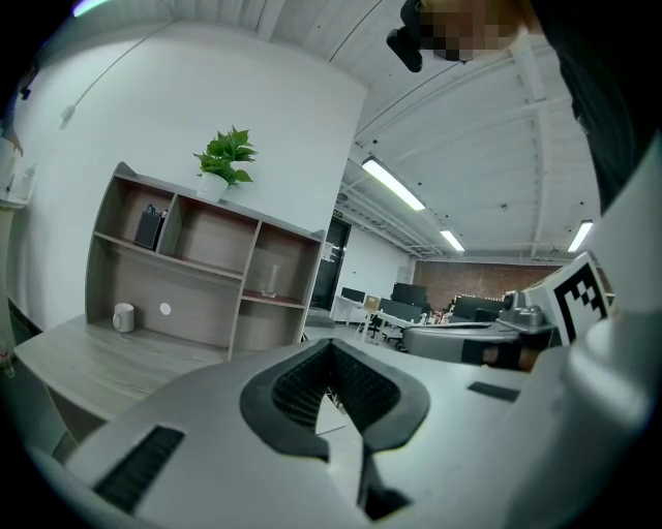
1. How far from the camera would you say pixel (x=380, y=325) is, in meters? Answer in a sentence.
In this image, the depth of pixel (x=380, y=325) is roughly 3.310 meters.
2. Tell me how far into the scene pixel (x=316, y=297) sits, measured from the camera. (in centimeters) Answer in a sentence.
The distance from the camera to pixel (x=316, y=297) is 371.6 centimeters.
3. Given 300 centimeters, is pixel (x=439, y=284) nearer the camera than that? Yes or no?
no
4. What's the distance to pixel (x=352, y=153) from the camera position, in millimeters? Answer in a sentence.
Pixel (x=352, y=153) has a depth from the camera of 1700 millimeters.
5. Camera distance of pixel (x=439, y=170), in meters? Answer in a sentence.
In camera coordinates, pixel (x=439, y=170) has a depth of 1.696 meters.
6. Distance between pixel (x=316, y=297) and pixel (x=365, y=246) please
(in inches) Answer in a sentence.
Measured in 3D, the distance from pixel (x=316, y=297) to pixel (x=365, y=246) is 74.7 inches.
